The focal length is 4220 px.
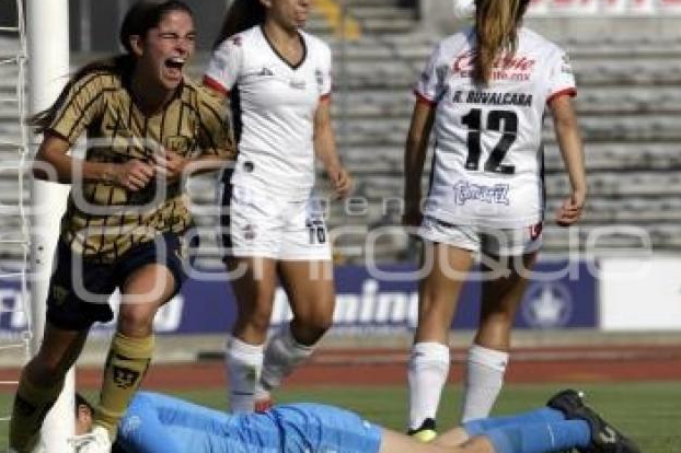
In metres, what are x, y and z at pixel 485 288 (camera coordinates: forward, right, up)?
(19.02, 0.65, -0.28)

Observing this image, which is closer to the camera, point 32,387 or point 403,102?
point 32,387

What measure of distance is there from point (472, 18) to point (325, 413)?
11.9ft

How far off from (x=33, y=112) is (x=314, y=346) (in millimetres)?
5134

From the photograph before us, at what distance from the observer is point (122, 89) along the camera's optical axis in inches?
602

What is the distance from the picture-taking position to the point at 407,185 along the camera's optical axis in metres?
19.5

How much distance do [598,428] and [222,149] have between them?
1.98 meters

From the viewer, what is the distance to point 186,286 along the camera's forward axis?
44.5 meters

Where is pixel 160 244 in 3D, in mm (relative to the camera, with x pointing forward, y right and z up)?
(15119, -645, -65)

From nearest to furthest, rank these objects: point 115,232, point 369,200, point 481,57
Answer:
1. point 115,232
2. point 481,57
3. point 369,200

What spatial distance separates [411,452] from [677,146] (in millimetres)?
39244

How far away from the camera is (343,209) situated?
50159mm

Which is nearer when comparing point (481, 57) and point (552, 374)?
point (481, 57)

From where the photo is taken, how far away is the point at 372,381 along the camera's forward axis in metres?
36.8

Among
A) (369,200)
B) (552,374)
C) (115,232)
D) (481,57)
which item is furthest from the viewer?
(369,200)

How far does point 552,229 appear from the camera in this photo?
2013 inches

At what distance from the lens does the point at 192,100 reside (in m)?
15.6

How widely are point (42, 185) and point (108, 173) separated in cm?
118

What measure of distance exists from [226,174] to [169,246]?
514 centimetres

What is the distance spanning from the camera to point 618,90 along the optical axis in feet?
184

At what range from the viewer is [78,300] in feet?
48.9

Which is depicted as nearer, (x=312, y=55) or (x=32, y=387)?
(x=32, y=387)

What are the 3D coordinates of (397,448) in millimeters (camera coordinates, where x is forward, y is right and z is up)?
(16317, 222, -856)
